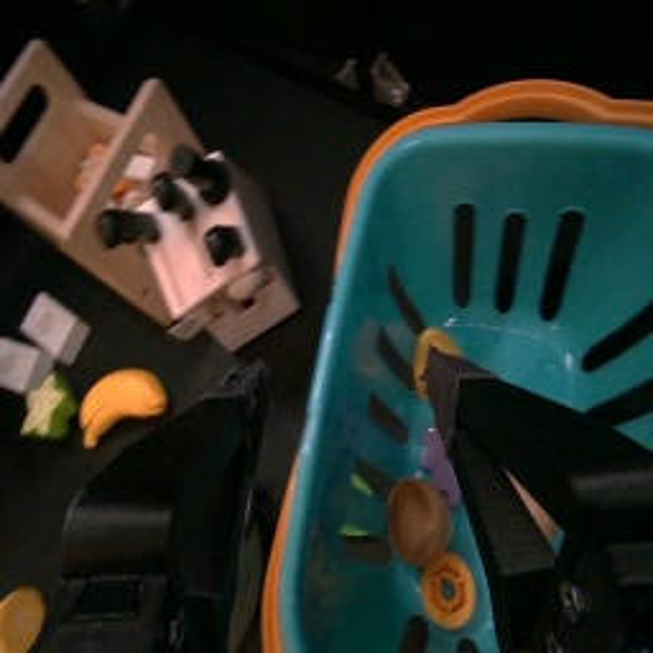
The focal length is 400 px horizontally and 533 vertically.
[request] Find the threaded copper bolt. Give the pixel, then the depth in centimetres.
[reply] not in this picture
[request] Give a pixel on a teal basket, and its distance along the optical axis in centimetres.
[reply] (508, 335), 29.9 cm
